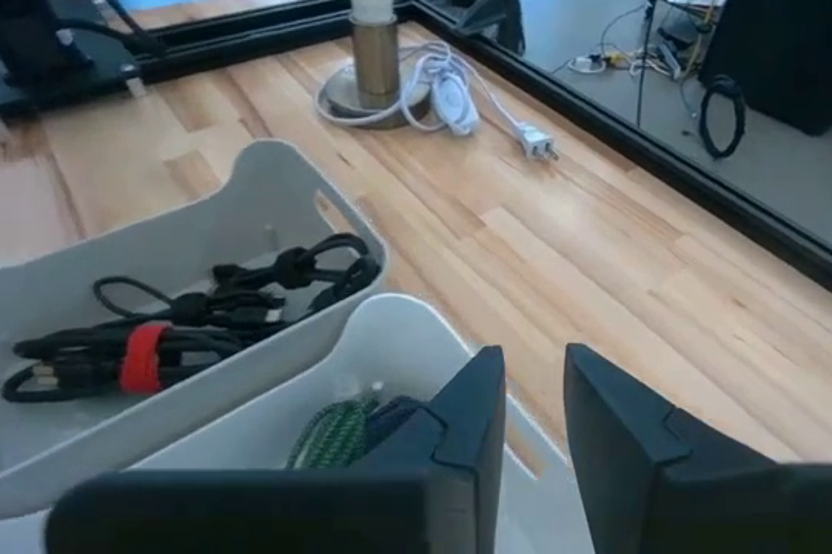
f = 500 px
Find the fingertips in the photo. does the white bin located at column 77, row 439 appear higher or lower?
lower
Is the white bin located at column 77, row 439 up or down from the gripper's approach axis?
down
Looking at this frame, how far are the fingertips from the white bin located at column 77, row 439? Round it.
roughly 0.16 meters
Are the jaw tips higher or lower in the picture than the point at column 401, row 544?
higher
